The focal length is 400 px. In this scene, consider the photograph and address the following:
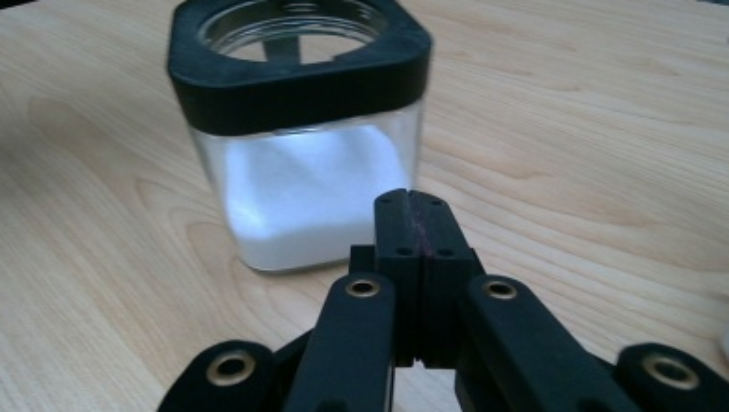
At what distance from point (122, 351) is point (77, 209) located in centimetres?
8.4

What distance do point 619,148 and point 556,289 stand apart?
10.9 centimetres

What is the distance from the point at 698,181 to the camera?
191 mm

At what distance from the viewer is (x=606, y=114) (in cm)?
23.4

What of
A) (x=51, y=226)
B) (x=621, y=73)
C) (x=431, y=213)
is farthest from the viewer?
(x=621, y=73)

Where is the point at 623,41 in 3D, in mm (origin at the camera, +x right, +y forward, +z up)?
(201, 308, 127)

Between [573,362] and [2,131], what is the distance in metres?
0.299

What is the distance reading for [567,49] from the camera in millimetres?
298

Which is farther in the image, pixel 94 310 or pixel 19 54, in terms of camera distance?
pixel 19 54

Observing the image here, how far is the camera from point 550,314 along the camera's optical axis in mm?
65

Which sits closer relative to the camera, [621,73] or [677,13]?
[621,73]

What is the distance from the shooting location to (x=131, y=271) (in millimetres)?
158

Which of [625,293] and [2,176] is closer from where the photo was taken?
[625,293]

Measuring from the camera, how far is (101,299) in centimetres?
14.9

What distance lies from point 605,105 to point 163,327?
0.261 meters

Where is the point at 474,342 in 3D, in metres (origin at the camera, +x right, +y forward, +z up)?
(0.019, 0.069, -0.024)

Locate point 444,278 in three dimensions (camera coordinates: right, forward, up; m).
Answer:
(0.015, 0.077, -0.014)

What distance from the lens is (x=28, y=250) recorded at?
0.166 metres

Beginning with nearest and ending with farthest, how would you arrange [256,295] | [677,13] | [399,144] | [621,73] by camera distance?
[399,144] → [256,295] → [621,73] → [677,13]

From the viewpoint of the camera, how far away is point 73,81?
0.890 ft

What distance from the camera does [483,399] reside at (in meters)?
0.066

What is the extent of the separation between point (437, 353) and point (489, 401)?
17 millimetres

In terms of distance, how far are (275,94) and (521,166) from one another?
0.143 meters
